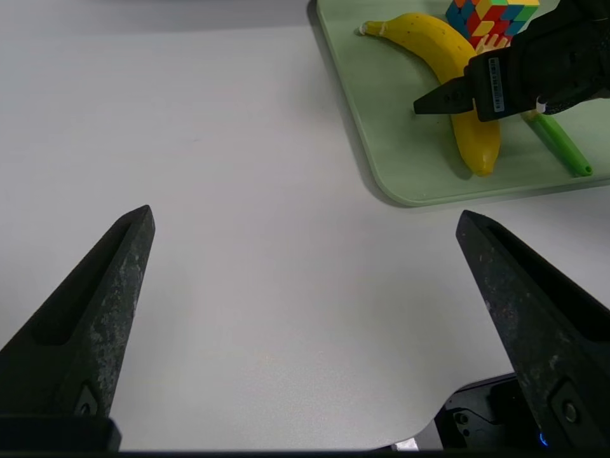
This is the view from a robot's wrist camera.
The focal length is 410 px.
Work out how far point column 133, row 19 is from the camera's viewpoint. The image puts point column 133, row 19 at a depth of 38.5 cm.
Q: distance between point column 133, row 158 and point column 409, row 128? Taking depth into account, point column 133, row 158 and point column 409, row 128 are 25.0 cm apart.
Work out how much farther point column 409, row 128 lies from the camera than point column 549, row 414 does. Depth-wise, point column 409, row 128 exceeds point column 549, row 414 by 30.7 cm.
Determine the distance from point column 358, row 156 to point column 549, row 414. Straight-line distance, point column 358, row 156 to point column 549, row 414: 30.3 cm.
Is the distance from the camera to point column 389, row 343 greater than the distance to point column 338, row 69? No.
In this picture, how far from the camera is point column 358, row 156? Point column 358, row 156 lies at roughly 37.2 cm from the camera.
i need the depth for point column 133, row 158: The estimated depth of point column 133, row 158 from the camera is 32.6 cm.
